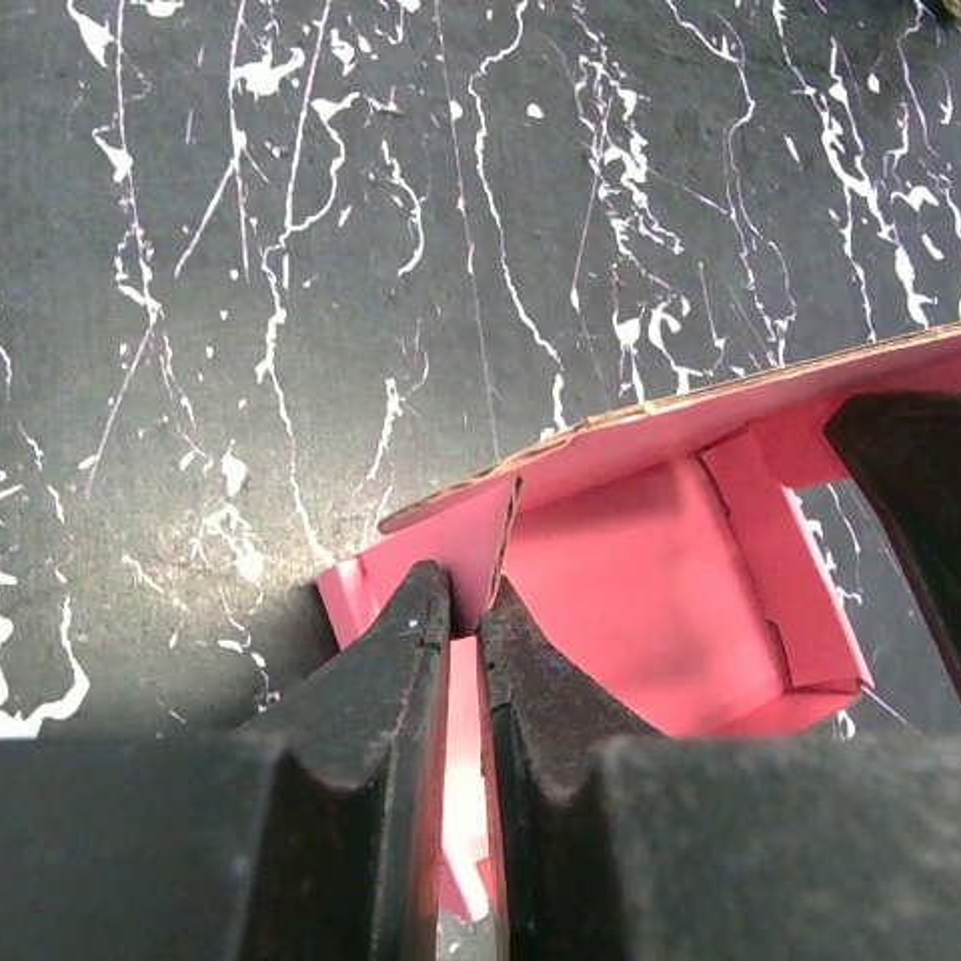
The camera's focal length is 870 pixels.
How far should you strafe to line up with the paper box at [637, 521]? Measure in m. Right 0.045 m.
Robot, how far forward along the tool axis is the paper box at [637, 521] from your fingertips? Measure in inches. Around 2.3 in.
